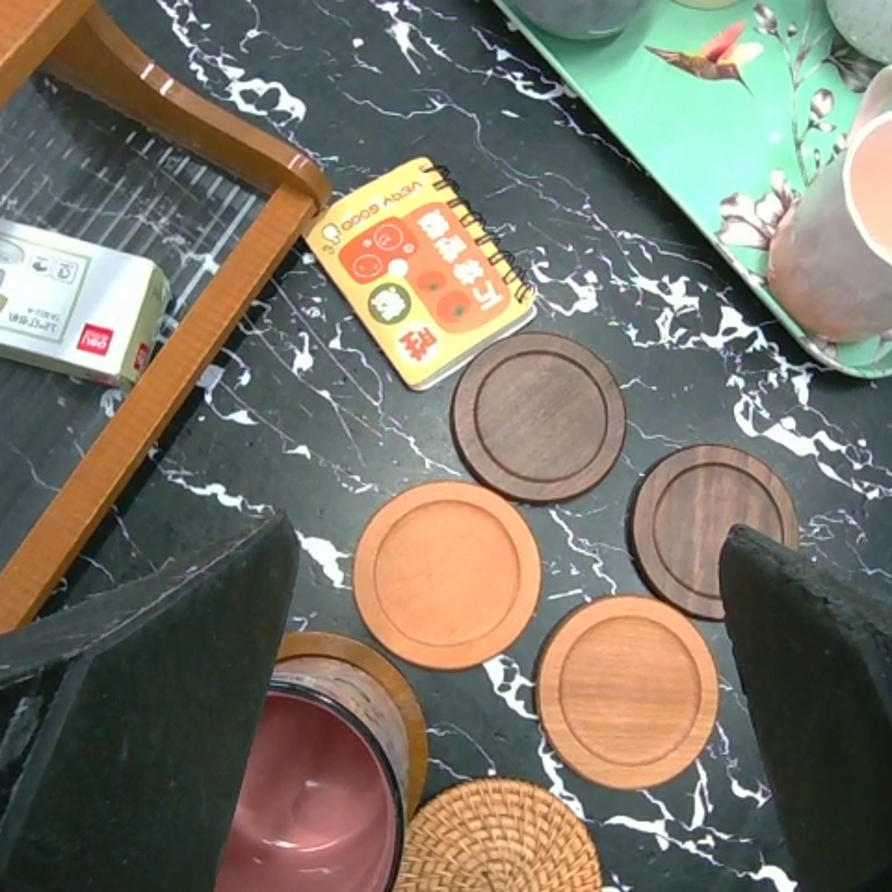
Input: Moving the woven coaster at 498,840 horizontally to reach the maroon mug: right or left?
a) left
b) right
Output: a)
Input: Does pushing the gripper 18 cm ahead make its fingertips undershoot the small orange notebook?
a) No
b) Yes
Output: b)
Input: gripper left of the orange coaster at 446,573?
a) No
b) Yes
Output: a)
Input: With respect to the small orange notebook, does the maroon mug appear down or up in the frame?
a) up
b) down
Output: b)
Input: To widen the gripper's gap from the small orange notebook, is a move to the left or to the right needed?
a) right
b) left
Output: a)
Input: Which is it in the photo: is the dark coaster at 537,417 to the left or to the right of the maroon mug?
a) right
b) left
Output: a)
Input: Determine whether a 30 cm forward translation of the gripper moves the fingertips beyond the point level with the dark coaster at 537,417.
a) Yes
b) No
Output: a)
Input: Is the small orange notebook located up or down from the dark coaster at 537,417, as seen in the picture?
a) down
b) up
Output: b)
